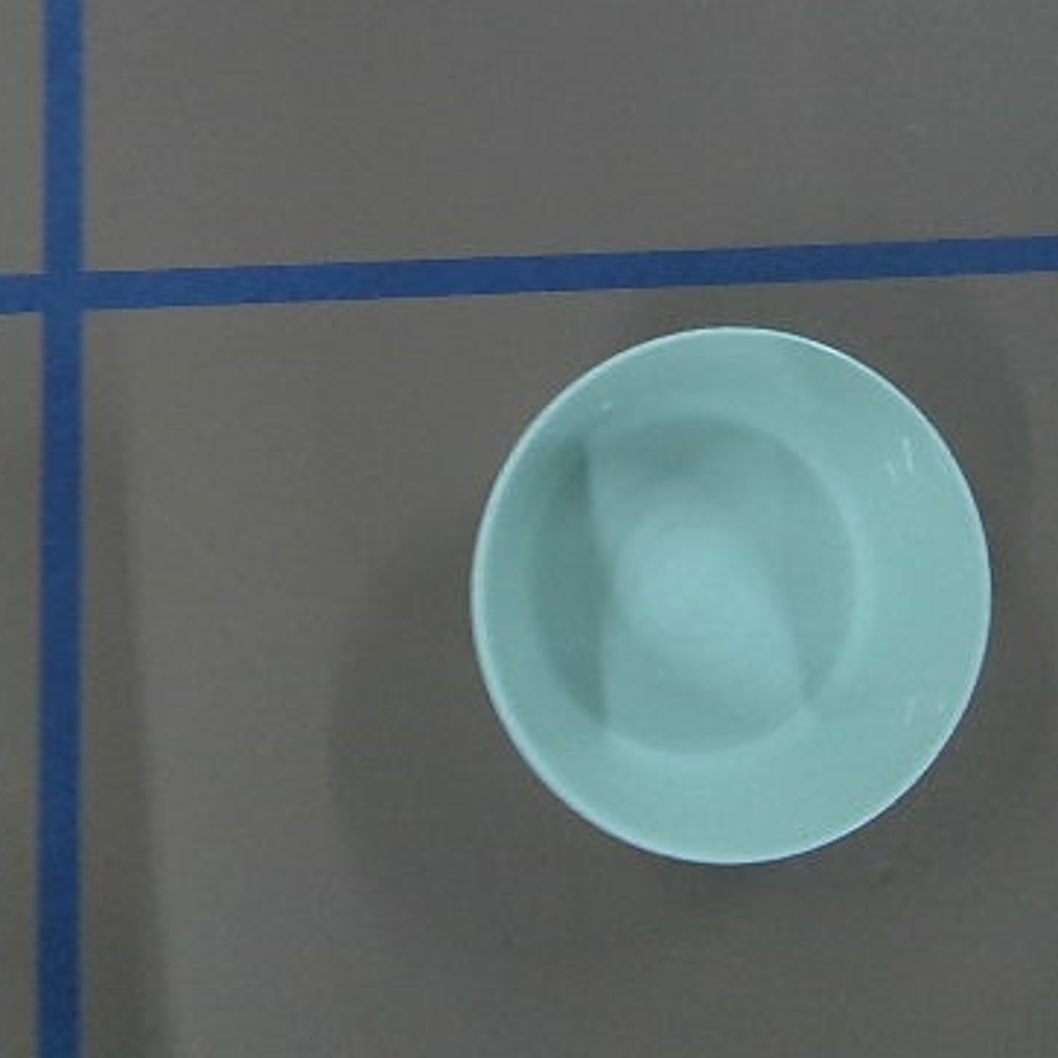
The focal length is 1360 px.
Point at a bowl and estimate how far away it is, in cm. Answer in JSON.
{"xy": [735, 575], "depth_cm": 34.7}
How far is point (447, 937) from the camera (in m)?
0.330
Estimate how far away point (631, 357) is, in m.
0.311
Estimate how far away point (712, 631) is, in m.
0.345
